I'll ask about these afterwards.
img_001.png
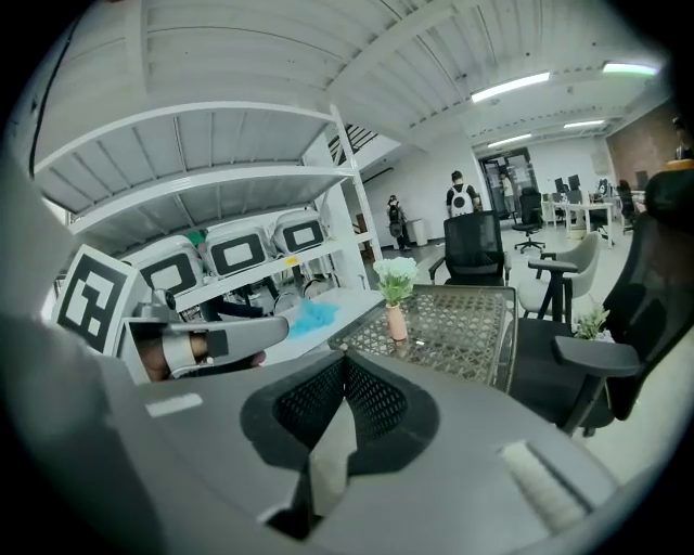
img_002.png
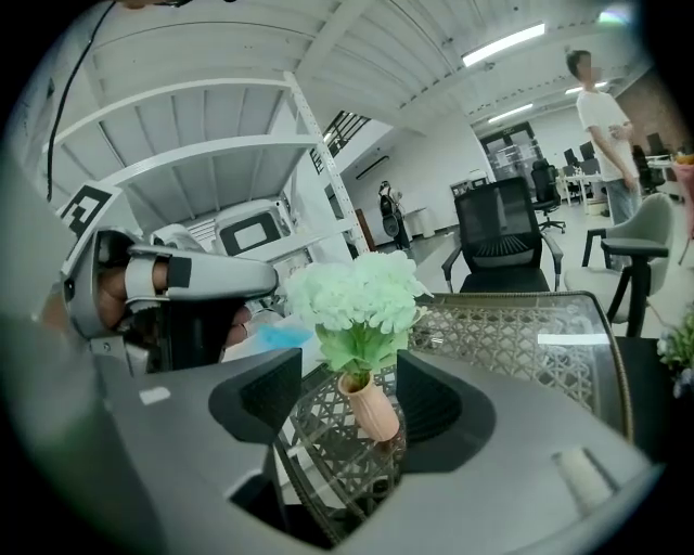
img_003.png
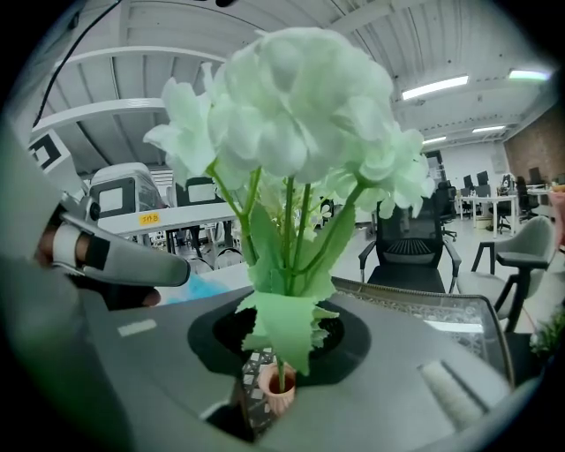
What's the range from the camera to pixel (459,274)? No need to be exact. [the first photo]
51 inches
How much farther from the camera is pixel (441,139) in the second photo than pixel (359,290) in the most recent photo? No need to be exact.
91 inches
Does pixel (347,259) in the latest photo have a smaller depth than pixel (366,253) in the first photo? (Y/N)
Y
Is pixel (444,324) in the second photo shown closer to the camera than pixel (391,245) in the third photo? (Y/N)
Y
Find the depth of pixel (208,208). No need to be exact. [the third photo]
16 inches
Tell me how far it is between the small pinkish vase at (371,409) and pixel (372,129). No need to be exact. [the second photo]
162 inches
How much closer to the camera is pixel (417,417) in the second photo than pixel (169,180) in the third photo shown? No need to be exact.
27 inches
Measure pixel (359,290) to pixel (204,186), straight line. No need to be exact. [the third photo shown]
31 inches
